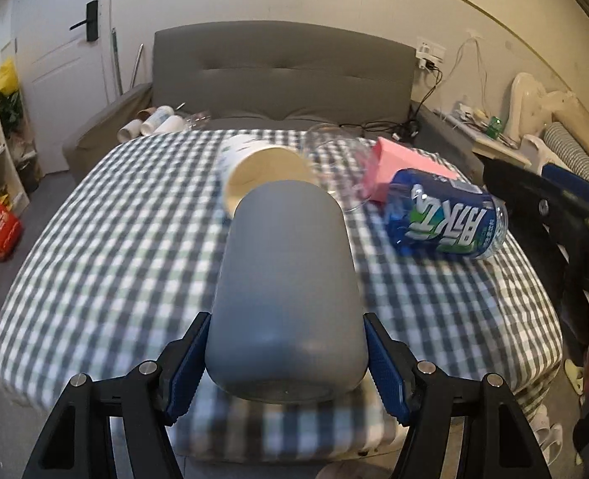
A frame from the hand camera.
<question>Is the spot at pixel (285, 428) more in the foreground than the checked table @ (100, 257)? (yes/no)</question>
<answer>Yes.</answer>
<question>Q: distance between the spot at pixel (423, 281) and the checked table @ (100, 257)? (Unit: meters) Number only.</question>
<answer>0.271</answer>
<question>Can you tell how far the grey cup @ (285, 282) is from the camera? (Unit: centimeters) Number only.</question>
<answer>9.1</answer>
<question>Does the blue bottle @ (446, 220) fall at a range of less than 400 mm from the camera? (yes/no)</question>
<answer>Yes.</answer>
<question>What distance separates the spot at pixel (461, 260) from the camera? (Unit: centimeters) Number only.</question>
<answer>21.6</answer>
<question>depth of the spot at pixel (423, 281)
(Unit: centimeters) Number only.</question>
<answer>19.1</answer>
